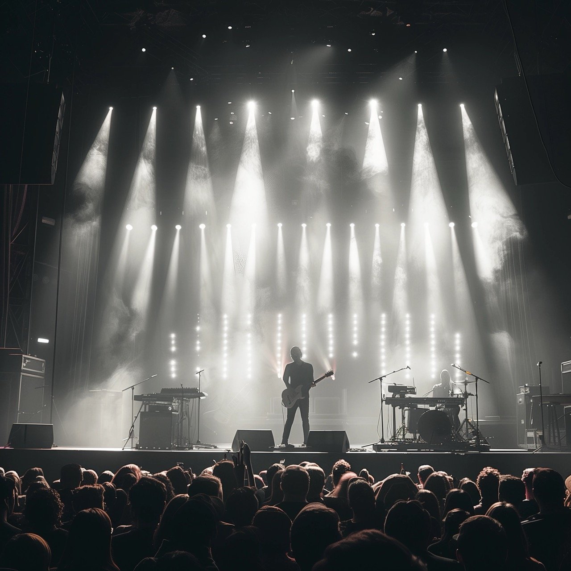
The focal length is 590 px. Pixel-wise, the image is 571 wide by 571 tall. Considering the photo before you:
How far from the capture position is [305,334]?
16078mm

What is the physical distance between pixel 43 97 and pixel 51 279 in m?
5.52

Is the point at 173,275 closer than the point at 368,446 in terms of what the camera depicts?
No

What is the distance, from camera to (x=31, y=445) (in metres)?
8.05

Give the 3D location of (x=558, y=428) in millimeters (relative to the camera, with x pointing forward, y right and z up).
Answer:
(9070, 4160, -2187)

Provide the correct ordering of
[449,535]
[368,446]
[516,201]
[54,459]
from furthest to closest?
[516,201] → [368,446] → [54,459] → [449,535]

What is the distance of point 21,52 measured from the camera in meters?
10.7

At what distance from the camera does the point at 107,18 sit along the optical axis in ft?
37.4

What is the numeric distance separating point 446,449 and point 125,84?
10.1m

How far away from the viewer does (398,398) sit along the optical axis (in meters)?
9.45

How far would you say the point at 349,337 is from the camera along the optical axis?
1622 cm

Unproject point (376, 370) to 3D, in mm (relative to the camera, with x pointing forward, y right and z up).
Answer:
(16016, 2457, -2276)

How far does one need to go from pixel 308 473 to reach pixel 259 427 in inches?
469

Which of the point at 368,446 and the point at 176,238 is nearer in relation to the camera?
the point at 368,446

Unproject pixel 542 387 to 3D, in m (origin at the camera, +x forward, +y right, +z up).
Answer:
(11.38, 4.91, -1.96)

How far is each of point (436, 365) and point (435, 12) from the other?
27.4 feet

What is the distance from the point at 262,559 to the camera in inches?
89.6

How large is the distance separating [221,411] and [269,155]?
6645 millimetres

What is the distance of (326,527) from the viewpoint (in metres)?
1.82

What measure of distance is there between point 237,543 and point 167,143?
13.4 metres

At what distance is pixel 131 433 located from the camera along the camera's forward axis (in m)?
9.65

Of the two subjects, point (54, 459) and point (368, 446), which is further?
point (368, 446)

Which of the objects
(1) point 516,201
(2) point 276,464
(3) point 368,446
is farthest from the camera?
(1) point 516,201
